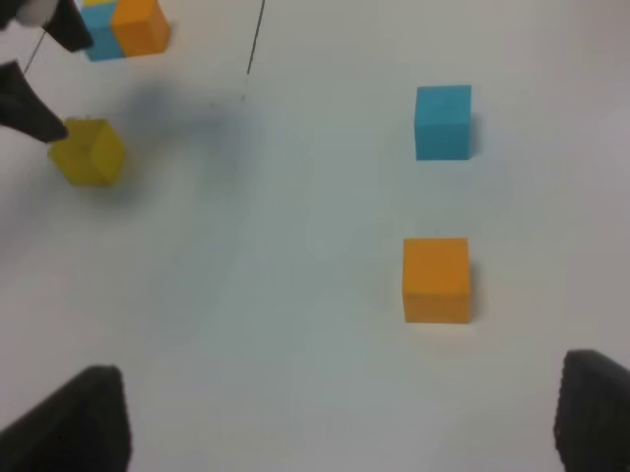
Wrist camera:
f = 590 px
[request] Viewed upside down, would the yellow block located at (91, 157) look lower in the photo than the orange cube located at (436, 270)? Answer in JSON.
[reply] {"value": "yes"}
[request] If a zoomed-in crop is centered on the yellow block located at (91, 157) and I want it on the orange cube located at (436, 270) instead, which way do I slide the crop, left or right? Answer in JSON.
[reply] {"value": "right"}
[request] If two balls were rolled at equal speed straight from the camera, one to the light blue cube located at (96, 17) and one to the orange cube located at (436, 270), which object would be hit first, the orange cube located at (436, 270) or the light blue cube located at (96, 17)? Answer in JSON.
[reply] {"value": "the orange cube"}
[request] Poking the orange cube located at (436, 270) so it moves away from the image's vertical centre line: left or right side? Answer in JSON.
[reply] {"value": "left"}
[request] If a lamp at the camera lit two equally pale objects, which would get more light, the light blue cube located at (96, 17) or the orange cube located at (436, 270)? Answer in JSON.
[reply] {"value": "the orange cube"}
